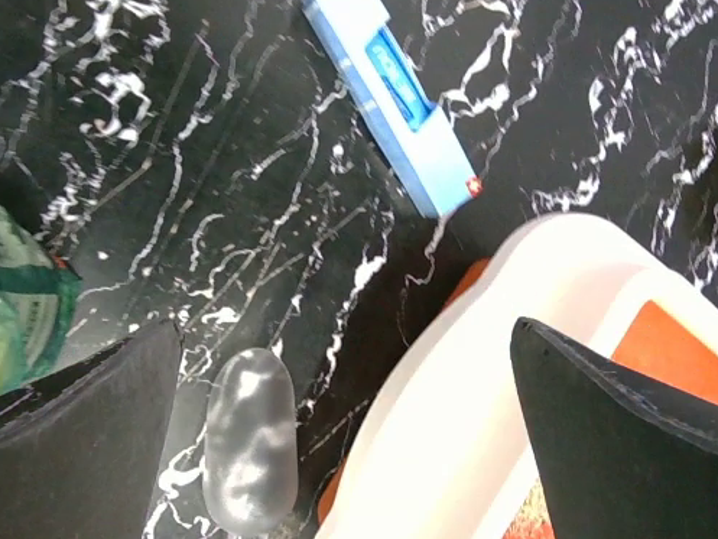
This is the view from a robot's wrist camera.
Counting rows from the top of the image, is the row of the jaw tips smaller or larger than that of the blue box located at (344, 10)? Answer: larger
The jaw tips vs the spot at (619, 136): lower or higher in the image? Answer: lower
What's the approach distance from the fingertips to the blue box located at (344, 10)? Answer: around 10.0 inches
